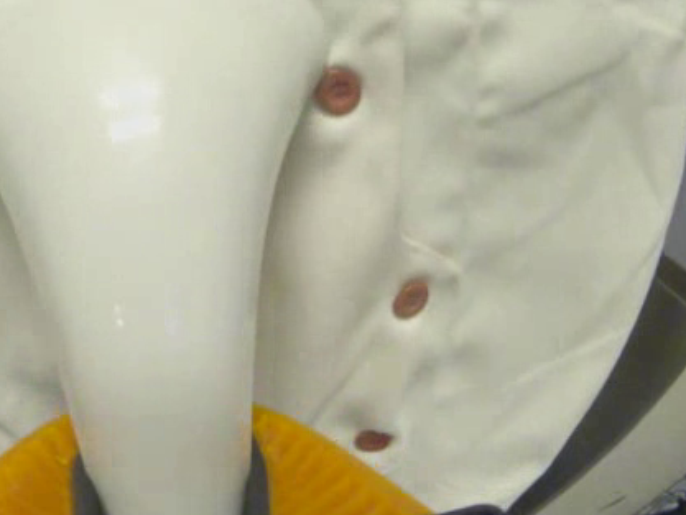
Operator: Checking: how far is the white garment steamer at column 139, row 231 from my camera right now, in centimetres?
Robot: 9.4 centimetres
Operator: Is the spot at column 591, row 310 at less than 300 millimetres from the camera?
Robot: yes
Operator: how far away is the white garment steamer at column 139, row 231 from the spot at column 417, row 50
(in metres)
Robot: 0.110 metres
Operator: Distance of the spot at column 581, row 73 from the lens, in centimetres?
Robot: 17.6 centimetres
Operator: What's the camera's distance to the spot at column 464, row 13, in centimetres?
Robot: 15.5 centimetres
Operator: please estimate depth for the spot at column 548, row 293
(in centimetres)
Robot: 21.4 centimetres
